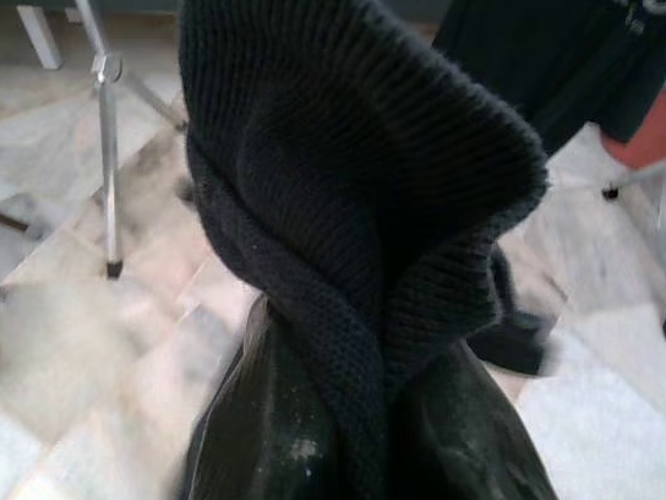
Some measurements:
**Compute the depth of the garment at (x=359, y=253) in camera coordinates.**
Estimated at 2.5 inches.

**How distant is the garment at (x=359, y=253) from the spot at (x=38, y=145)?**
It comes to 48.9 inches.

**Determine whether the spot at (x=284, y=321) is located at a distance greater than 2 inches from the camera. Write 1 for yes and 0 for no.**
1

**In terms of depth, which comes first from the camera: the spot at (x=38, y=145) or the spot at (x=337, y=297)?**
I'd say the spot at (x=337, y=297).

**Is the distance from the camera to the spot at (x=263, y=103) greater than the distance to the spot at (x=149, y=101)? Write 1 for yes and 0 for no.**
0

